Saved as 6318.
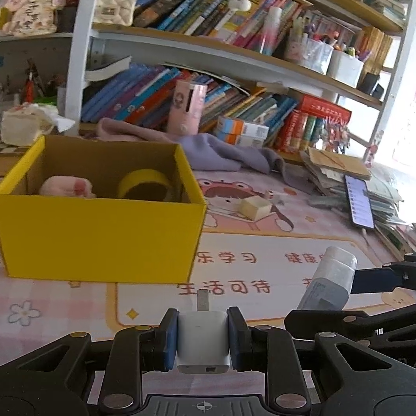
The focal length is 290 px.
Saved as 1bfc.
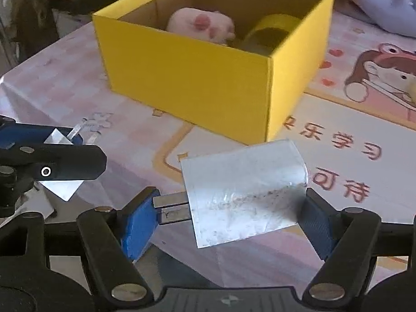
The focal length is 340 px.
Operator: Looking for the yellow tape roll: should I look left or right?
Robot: Right
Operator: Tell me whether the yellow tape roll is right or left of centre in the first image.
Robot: Left
